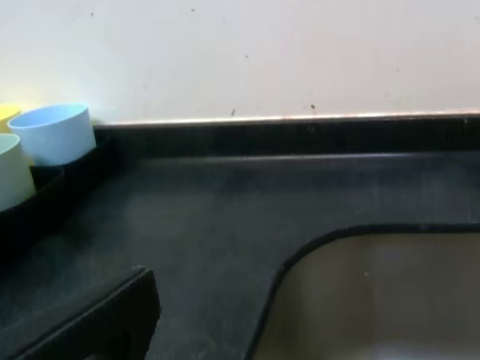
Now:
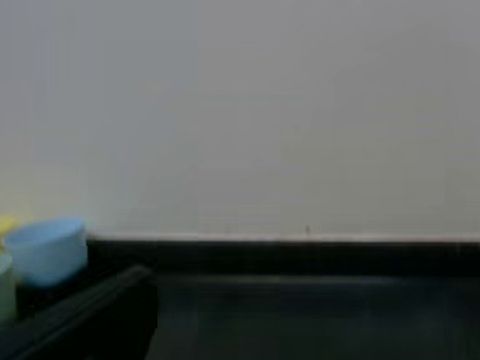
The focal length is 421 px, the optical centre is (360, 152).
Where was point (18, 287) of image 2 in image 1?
[31, 166]
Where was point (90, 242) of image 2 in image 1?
[96, 127]
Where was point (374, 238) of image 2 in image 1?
[380, 114]
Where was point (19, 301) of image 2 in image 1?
[35, 179]
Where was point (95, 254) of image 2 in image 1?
[102, 138]
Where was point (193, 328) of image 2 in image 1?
[206, 200]
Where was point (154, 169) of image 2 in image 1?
[150, 50]
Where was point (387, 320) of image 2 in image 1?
[394, 188]
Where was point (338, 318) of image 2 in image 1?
[346, 187]
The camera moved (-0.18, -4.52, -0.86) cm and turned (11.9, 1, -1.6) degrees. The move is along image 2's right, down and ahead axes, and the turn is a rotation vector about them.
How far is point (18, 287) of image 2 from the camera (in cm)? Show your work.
In image 1: (31, 166)
Lens distortion: small
Without the rotation = (31, 166) rotated by (-11.9, -1, 1.6) degrees = (8, 246)
Shift in y = 246 - 287 = -41 px
Pixels from centre = 246 - 152 = 94 px
Depth = (focal length * move down - pixels from centre * move ahead) / shift = (421 * (-4.52) - 94 * (-0.86)) / (-41) = (-1902.92 - (-80.84)) / (-41) = -1822.08 / (-41) = 44.4 cm
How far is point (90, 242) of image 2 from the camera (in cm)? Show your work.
In image 1: (96, 127)
Lens distortion: small
Without the rotation = (96, 127) rotated by (-11.9, -1, 1.6) degrees = (83, 207)
Shift in y = 207 - 242 = -35 px
Pixels from centre = 207 - 152 = 55 px
Depth = (focal length * move down - pixels from centre * move ahead) / shift = (421 * (-4.52) - 55 * (-0.86)) / (-35) = (-1902.92 - (-47.3)) / (-35) = -1855.62 / (-35) = 53.0 cm
